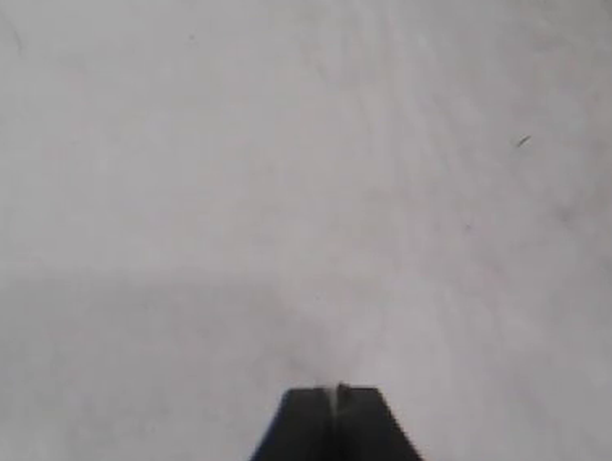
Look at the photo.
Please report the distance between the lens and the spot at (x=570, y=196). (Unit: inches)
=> 9.2 in
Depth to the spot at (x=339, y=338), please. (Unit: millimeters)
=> 195 mm
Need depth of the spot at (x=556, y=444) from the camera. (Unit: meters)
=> 0.193 m
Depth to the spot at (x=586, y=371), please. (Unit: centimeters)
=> 20.5 cm
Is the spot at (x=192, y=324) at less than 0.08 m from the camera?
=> Nope
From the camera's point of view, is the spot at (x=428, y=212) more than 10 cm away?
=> Yep
